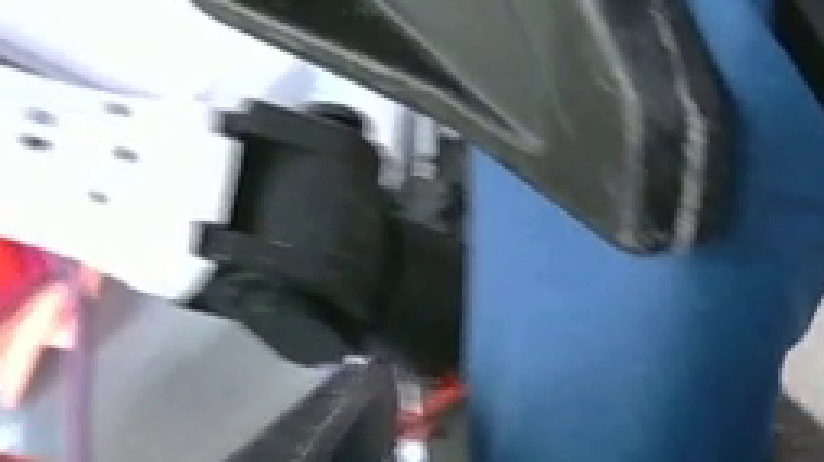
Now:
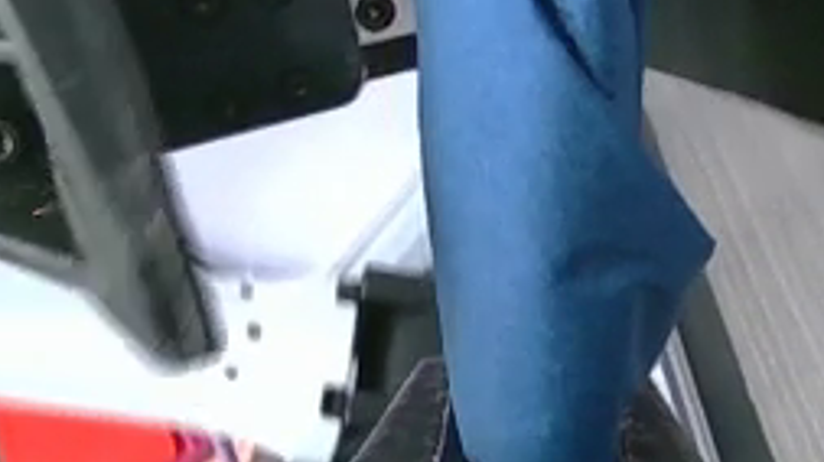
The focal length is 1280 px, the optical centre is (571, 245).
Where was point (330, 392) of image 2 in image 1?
[205, 227]
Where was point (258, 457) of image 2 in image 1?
[107, 285]
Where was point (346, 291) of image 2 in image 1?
[226, 122]
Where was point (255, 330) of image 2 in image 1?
[127, 154]
